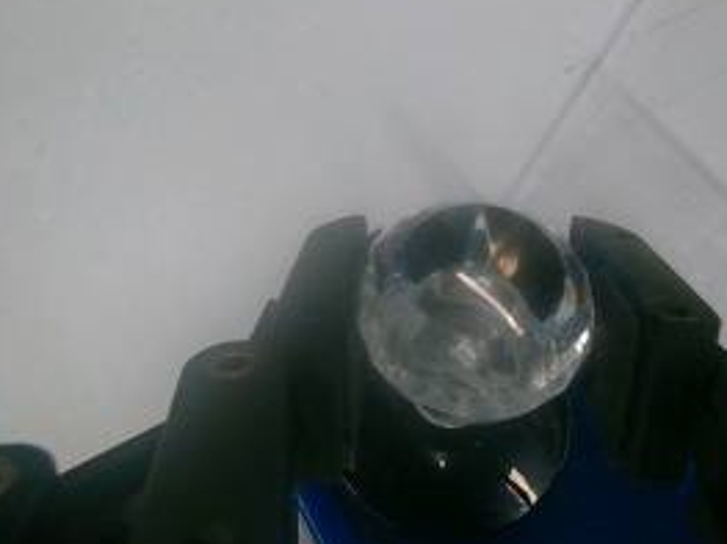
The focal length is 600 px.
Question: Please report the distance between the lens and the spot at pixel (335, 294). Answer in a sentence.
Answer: That's 8.5 centimeters.

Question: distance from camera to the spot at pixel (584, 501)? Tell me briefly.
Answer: Somewhere near 13.2 centimeters.

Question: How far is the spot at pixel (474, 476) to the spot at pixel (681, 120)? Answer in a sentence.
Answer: They're about 16.2 centimeters apart.

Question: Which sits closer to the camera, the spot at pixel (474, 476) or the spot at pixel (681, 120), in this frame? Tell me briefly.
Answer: Closer: the spot at pixel (474, 476)

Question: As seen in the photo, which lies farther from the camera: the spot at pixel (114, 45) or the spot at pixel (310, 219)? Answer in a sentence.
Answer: It's the spot at pixel (114, 45).

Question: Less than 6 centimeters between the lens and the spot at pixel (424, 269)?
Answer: No.

